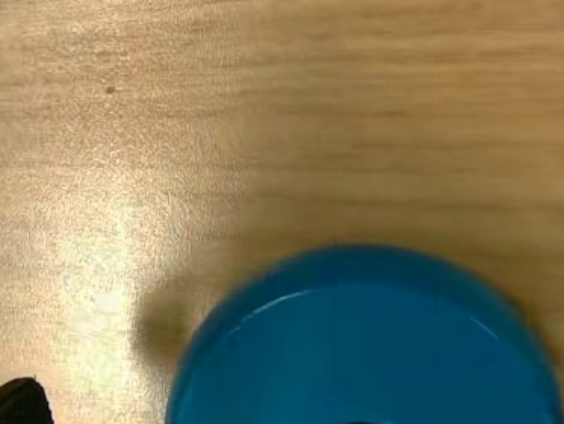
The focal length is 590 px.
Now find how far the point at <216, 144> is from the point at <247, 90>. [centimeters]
1.1 cm

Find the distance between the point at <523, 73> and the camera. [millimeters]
97 mm

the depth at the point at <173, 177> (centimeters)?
11.1 cm

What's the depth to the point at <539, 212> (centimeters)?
10.0 cm

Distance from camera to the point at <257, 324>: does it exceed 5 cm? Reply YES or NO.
YES

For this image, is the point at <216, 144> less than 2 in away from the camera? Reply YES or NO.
NO

